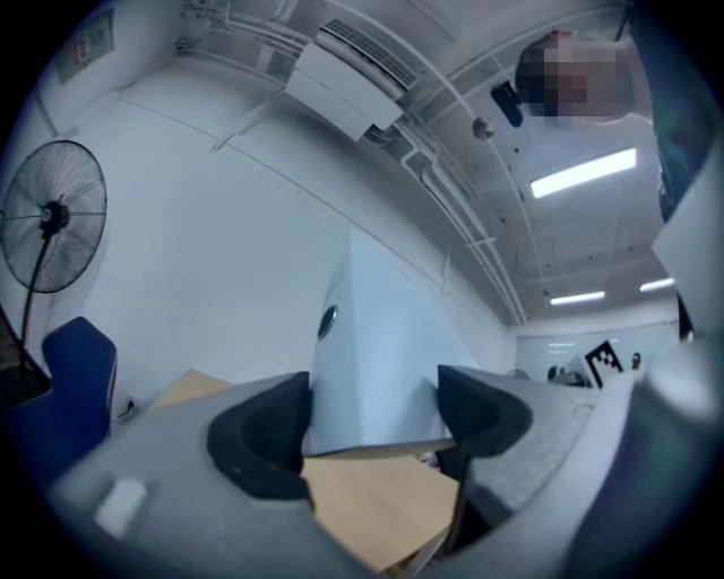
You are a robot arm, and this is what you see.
### How far does the camera sit from pixel 462,251, in feet? Return JSON.
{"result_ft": 8.5}

### What is the distance between the camera and pixel 291,311, in feet? Return JSON.
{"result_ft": 3.2}

### Which is the closer of the two, pixel 329,154 or pixel 510,323? Return JSON.
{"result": "pixel 329,154"}

### Using depth, how far is pixel 291,311 from pixel 462,251, in feet? Return JSON.
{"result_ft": 8.8}

### How far away from the viewer does pixel 302,273 sit, in feet? Return JSON.
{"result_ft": 3.4}

### Quick check: how far is pixel 265,291 from pixel 302,273, in feet? Return JSON.
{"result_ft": 0.8}

